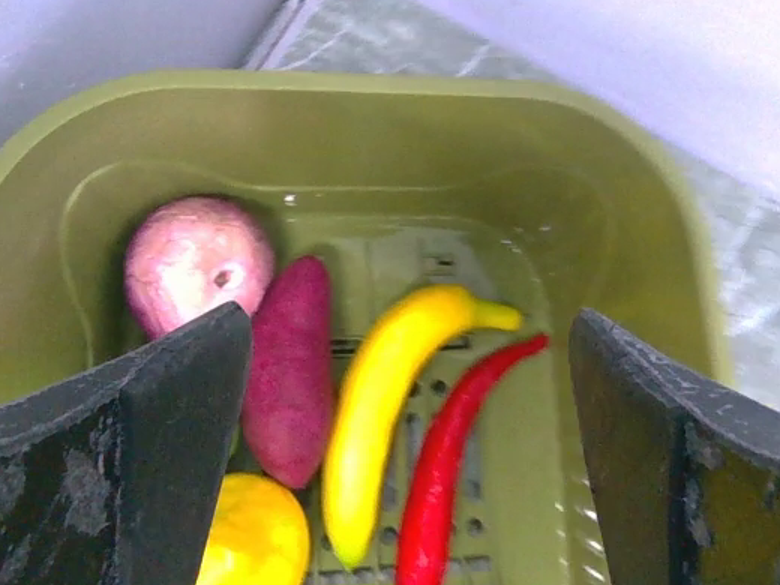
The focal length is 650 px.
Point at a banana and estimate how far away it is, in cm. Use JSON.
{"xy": [441, 311], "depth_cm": 34.8}
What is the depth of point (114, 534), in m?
0.087
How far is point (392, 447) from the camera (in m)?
0.359
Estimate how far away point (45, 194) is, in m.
0.243
